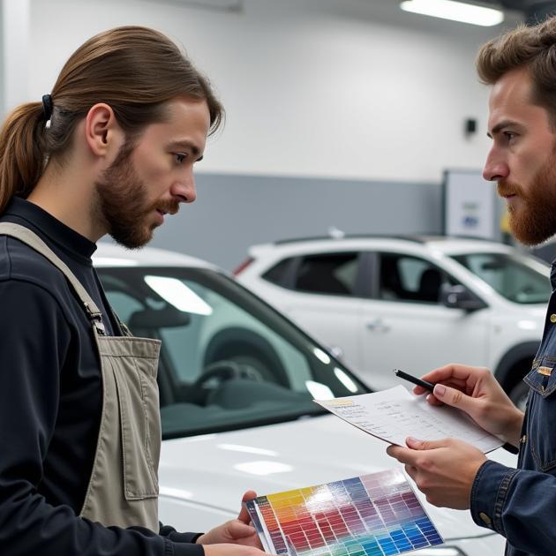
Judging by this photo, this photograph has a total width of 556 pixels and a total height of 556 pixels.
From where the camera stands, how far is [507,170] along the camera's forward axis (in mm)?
1682

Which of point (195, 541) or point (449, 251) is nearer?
point (195, 541)

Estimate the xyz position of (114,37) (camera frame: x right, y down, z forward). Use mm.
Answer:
(-255, -376, 1716)

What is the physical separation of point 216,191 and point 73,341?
10.6 meters

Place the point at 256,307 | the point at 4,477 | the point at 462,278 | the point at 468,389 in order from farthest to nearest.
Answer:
the point at 462,278 > the point at 256,307 > the point at 468,389 > the point at 4,477

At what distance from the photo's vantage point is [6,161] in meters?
1.71

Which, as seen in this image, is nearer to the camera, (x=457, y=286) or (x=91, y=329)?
(x=91, y=329)

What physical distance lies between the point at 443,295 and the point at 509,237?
328 inches

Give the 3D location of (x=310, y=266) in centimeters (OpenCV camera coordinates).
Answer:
(25, -9, 831)

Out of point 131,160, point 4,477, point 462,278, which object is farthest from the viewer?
point 462,278

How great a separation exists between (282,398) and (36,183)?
207cm

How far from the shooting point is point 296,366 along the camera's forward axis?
3942mm

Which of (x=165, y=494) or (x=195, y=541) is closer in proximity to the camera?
(x=195, y=541)

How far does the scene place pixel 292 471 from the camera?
296cm

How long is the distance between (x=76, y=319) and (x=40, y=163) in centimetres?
30

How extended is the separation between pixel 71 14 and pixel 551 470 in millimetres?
10302

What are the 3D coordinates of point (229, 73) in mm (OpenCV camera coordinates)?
(-552, -2322, 12378)

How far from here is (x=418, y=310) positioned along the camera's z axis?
25.3 ft

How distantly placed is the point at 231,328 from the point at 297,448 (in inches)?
41.4

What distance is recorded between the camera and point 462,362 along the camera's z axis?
24.5ft

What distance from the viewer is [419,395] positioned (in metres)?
1.99

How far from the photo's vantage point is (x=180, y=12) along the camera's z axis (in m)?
12.0

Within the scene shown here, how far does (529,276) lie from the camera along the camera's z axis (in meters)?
7.88
